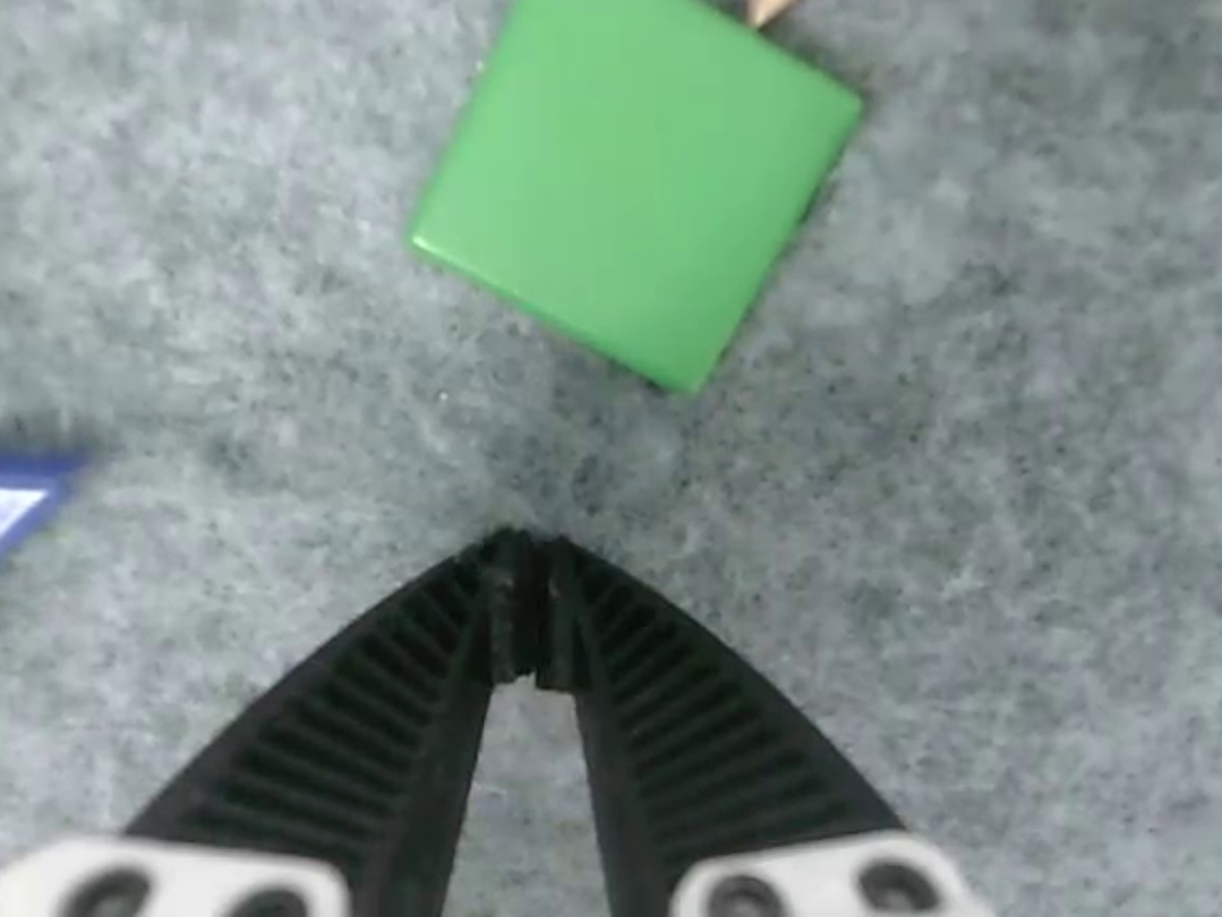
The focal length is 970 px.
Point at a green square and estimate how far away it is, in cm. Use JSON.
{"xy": [640, 154], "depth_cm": 9.6}
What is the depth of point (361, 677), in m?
0.096
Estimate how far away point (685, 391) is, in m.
0.103
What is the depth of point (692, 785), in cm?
8.4
